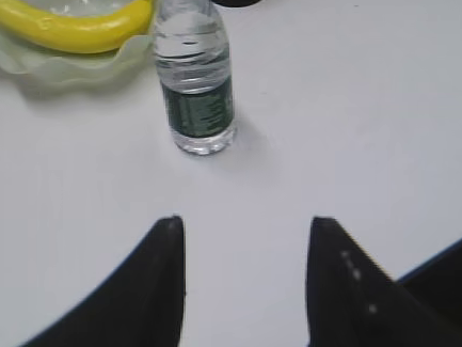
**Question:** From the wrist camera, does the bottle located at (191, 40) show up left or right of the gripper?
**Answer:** left

